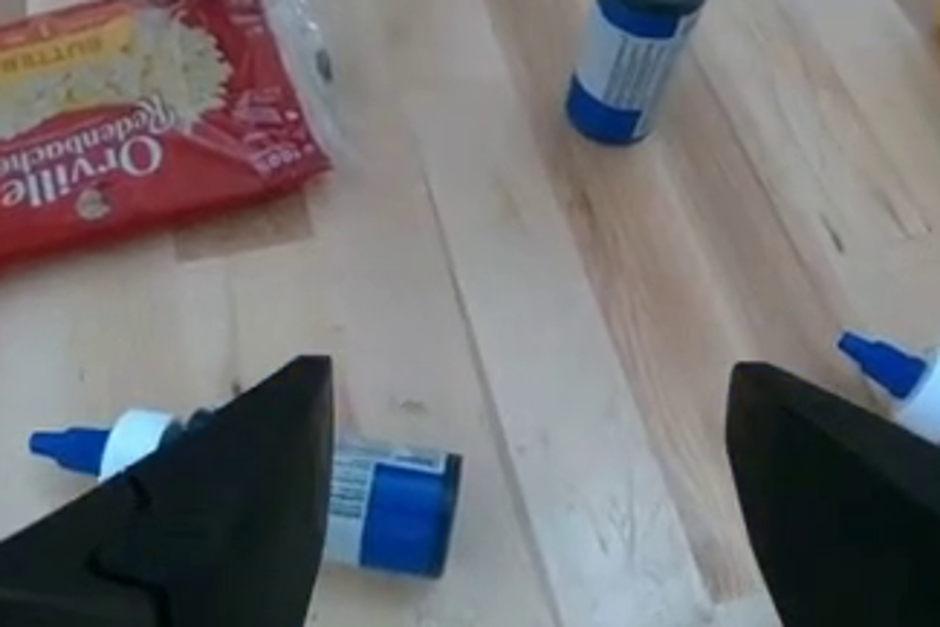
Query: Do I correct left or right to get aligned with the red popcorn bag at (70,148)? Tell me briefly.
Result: Left.
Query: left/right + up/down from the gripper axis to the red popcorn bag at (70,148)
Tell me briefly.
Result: It's 13.9 cm to the left and 2.7 cm down.
